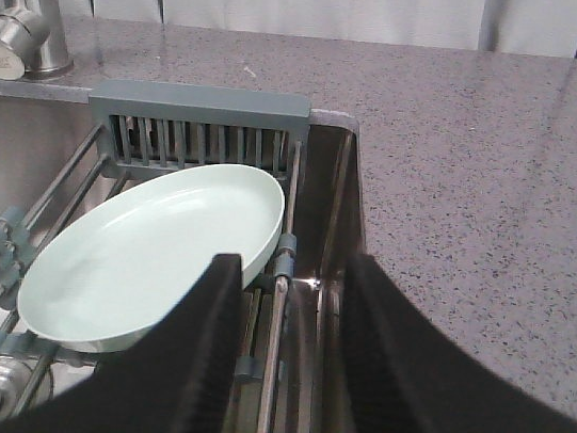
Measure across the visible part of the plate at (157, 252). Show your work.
Real span ≈ 18.0 cm
Edge pixels: (24, 322), (281, 189)
Apparent span = √((281 - 24)² + (322 - 189)²) = 289 px
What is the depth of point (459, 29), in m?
0.61
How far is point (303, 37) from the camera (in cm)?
62.4
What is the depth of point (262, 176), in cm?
40.0
